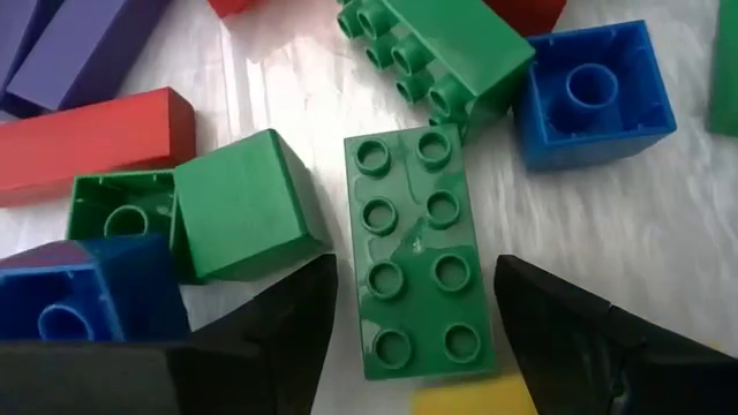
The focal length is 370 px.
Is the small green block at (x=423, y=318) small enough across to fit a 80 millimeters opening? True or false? True
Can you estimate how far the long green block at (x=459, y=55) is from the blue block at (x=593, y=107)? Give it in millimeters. 36 millimeters
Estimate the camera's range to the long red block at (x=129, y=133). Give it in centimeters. 11.7 centimeters
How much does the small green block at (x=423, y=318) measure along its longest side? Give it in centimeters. 6.3 centimeters
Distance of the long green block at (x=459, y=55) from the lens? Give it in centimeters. 9.1 centimeters
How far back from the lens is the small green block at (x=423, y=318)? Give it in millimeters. 92 millimeters
